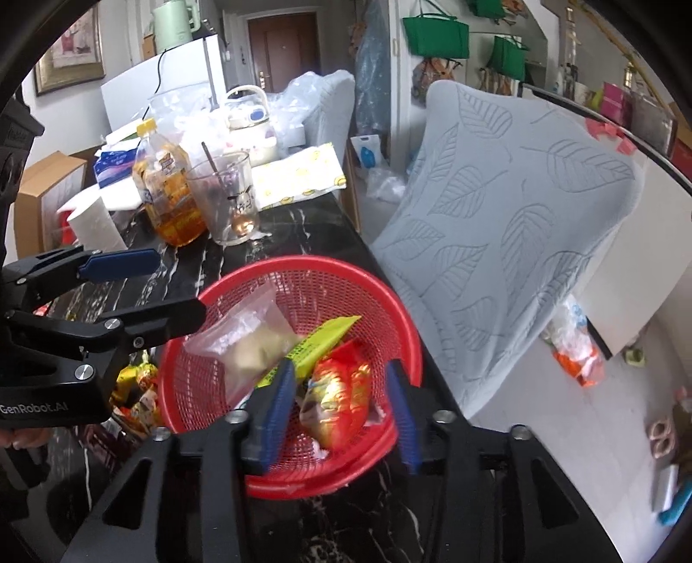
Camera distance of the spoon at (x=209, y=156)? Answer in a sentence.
The estimated depth of the spoon at (x=209, y=156) from the camera is 11.6 inches.
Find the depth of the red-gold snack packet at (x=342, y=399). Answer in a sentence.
The depth at the red-gold snack packet at (x=342, y=399) is 5.0 inches.
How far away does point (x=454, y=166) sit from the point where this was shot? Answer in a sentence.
From the viewpoint of this photo, point (x=454, y=166) is 16.4 inches away.
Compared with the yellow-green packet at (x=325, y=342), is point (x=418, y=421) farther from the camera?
no
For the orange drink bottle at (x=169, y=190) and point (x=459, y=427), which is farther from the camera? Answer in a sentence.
In this photo, of the orange drink bottle at (x=169, y=190) and point (x=459, y=427), the more distant one is the orange drink bottle at (x=169, y=190).
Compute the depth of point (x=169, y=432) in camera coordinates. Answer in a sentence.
Measured from the camera, point (x=169, y=432) is 2.4 inches away.
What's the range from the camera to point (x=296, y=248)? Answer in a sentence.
The distance from the camera to point (x=296, y=248) comes out to 12.7 inches.
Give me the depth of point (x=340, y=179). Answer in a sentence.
Point (x=340, y=179) lies at roughly 14.4 inches from the camera.
